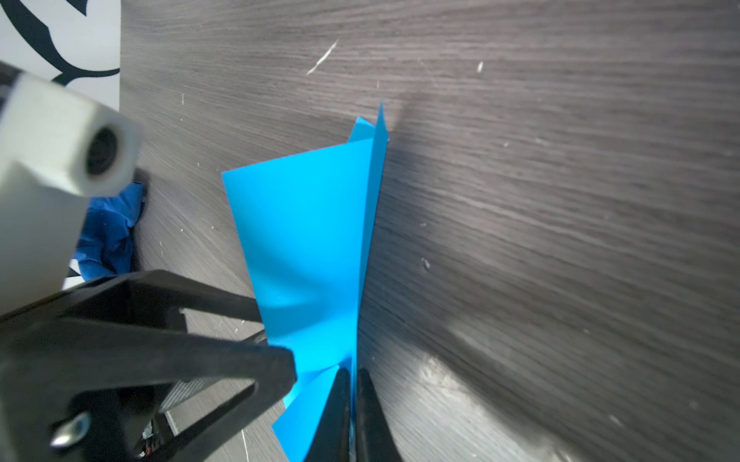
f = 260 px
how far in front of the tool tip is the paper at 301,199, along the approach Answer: Counting only the direction the gripper points, the paper at 301,199 is ahead of the jaw tips by 0.04 meters.
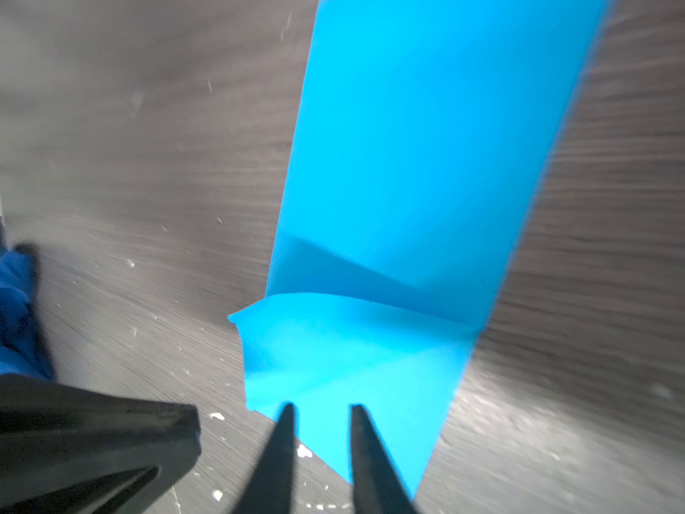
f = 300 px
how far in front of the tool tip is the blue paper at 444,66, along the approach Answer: Counting only the direction the gripper points, the blue paper at 444,66 is ahead of the jaw tips by 0.06 meters.
